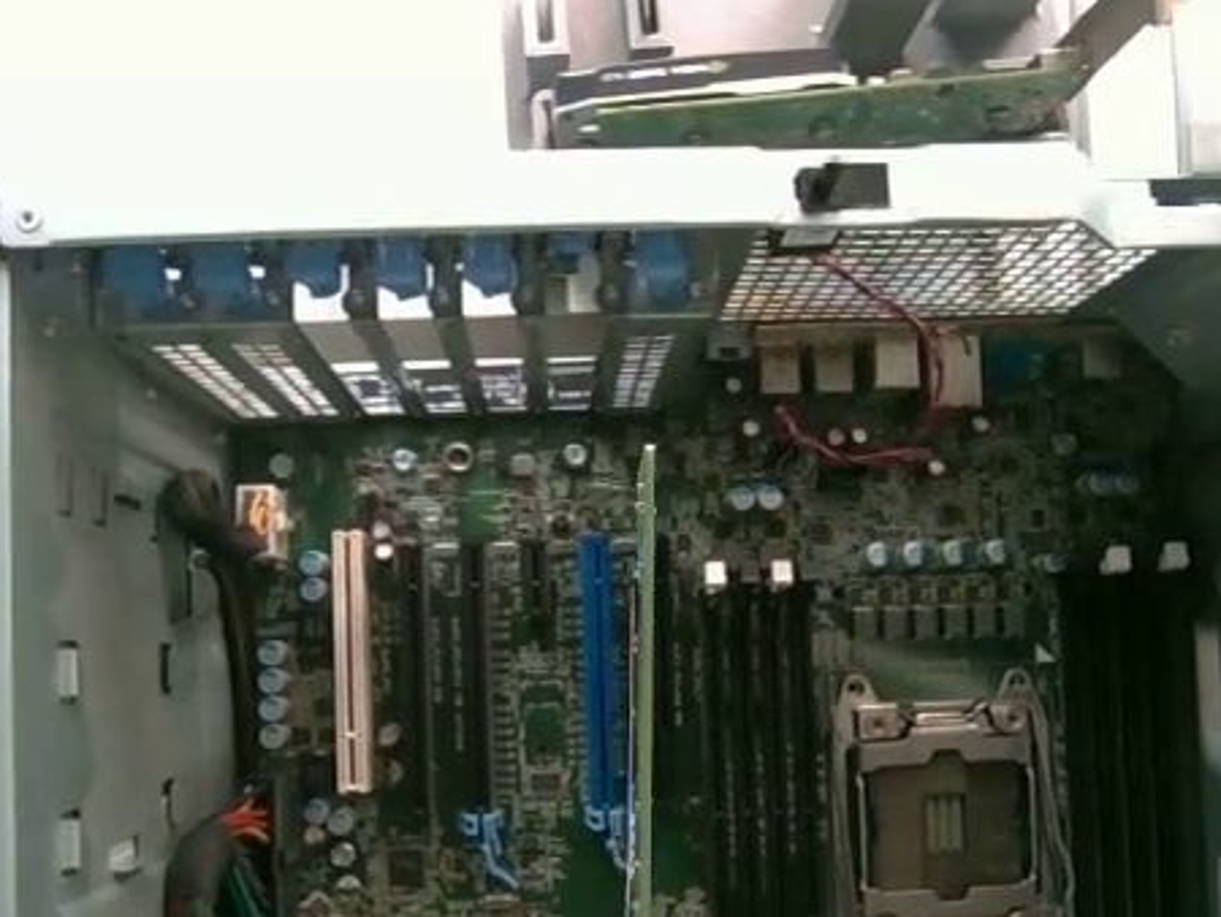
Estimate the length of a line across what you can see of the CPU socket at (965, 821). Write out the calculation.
True size ≈ 7.6 cm
Edge pixels: (833, 828), (1053, 817)
Size in pixels = √((1053 - 833)² + (828 - 817)²) = 220 px
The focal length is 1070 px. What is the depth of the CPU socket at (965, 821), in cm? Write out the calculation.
Distance = focal length · true size / size in pixels = 1070 · 7.6 / 220 = 37.0 cm
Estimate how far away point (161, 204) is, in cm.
21.5
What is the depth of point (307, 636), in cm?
35.9
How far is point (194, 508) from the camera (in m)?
0.30
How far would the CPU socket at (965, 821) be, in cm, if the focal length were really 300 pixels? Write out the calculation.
Distance = focal length · true size / size in pixels = 300 · 7.6 / 220 = 10.4 cm
